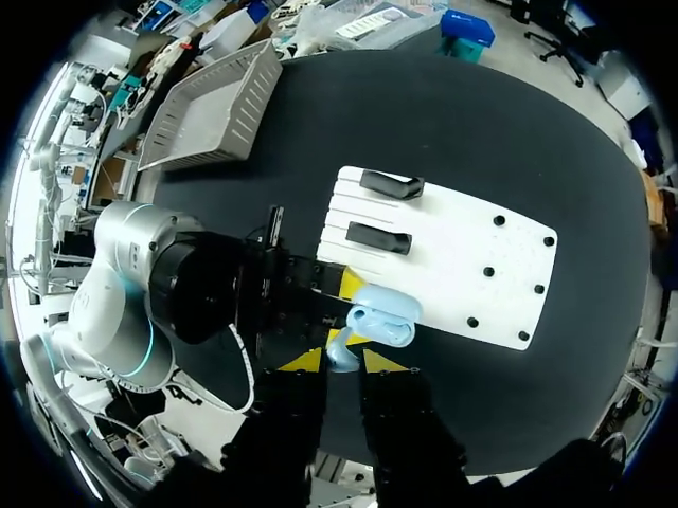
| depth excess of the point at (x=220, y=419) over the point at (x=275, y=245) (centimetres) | 118 |
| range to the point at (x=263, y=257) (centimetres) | 16 |
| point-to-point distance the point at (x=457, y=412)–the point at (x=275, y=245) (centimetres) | 31 |
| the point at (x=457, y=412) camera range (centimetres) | 23 |
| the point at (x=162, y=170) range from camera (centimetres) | 39 |
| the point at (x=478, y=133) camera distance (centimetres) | 22 |
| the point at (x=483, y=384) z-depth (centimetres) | 22 |
